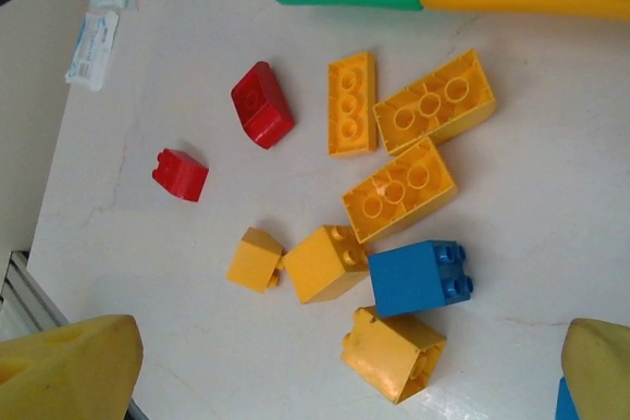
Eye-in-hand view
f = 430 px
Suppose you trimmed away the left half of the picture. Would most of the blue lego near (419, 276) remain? yes
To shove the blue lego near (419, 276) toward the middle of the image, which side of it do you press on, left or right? right
